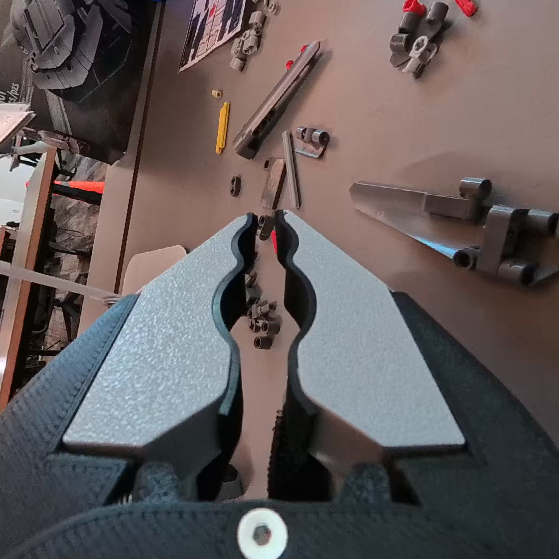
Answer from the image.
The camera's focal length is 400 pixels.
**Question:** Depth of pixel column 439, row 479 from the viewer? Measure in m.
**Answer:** 0.061 meters.

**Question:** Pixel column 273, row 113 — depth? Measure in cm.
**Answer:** 25.8 centimeters.

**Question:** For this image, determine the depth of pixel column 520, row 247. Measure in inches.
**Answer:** 5.4 inches.

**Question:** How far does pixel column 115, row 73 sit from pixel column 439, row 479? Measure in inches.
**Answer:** 24.8 inches.

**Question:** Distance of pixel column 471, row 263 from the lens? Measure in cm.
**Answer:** 13.8 centimeters.

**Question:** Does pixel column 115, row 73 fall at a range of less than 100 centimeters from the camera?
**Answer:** Yes.

